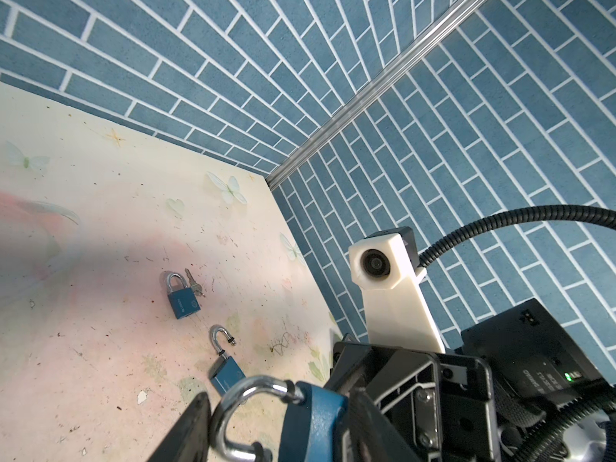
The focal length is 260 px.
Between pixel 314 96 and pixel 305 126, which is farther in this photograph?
pixel 305 126

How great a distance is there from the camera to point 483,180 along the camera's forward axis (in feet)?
2.166

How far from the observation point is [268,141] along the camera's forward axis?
71.2cm

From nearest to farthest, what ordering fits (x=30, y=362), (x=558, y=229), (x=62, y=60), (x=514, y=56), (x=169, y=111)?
(x=30, y=362), (x=62, y=60), (x=169, y=111), (x=558, y=229), (x=514, y=56)

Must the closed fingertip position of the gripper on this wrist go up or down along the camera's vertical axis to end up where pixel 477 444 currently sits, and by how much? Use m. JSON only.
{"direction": "down", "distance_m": 0.044}

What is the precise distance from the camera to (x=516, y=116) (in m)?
0.641

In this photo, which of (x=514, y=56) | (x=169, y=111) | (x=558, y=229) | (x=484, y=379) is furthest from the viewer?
(x=514, y=56)

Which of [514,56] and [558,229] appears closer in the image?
[558,229]

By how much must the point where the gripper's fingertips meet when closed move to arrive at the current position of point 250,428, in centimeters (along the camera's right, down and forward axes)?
(-7.0, 19.9, 24.5)

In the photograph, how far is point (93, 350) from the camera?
234mm

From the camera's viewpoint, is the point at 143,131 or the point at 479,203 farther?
the point at 479,203

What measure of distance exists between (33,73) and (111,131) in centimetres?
10.3

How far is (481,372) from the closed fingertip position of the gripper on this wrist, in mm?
123

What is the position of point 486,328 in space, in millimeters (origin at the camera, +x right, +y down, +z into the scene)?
(135, 71, 210)

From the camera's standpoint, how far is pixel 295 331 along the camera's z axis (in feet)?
1.774

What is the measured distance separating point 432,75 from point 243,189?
1.769ft

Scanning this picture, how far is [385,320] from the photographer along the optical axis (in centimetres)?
17.3

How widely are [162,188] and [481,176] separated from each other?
0.693m

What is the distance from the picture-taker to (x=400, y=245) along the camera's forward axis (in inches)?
6.22

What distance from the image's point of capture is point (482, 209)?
65.8 centimetres

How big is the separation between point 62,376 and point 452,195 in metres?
0.773

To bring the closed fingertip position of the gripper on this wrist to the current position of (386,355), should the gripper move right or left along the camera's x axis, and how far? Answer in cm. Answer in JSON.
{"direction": "right", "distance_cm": 6.1}

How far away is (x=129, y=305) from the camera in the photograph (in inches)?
11.28

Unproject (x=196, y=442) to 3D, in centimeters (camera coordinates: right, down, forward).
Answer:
(-3.2, 5.7, 6.7)

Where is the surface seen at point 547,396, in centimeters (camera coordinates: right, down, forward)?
(14.7, 9.6, 17.1)

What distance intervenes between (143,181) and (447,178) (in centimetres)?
67.4

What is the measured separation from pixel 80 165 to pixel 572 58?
906 mm
